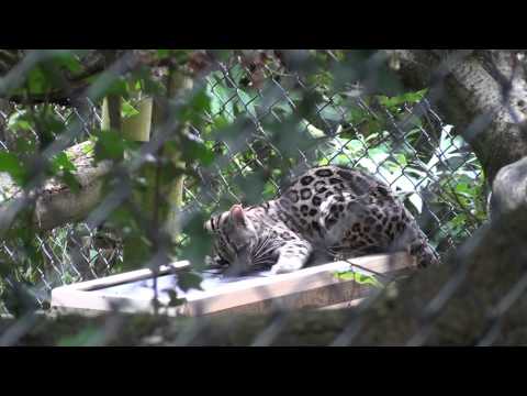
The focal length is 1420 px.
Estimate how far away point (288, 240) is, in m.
3.935
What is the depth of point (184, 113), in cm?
207.6
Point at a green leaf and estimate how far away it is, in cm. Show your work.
Pixel: (358, 277)
Edges: (334, 273), (381, 284)
Size in pixels = √((381 - 334)² + (284 - 273)²) = 48 px
Actual size ≈ 10.8 cm
Distance = focal length × actual size / size in pixels = 1420 × 10.8 / 48 = 319.5 cm
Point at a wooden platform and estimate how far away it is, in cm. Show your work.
Pixel: (236, 289)
Edges: (52, 299), (411, 266)
Size in pixels = √((411 - 52)² + (299 - 266)²) = 361 px
Actual size ≈ 82.6 cm
Distance = focal length × actual size / size in pixels = 1420 × 82.6 / 361 = 324.9 cm
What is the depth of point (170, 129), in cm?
207.6
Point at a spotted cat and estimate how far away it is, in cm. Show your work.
Pixel: (318, 223)
Edges: (213, 234), (411, 215)
Size in pixels = √((411 - 213)² + (234 - 215)²) = 199 px
Actual size ≈ 54.5 cm
Distance = focal length × actual size / size in pixels = 1420 × 54.5 / 199 = 388.9 cm
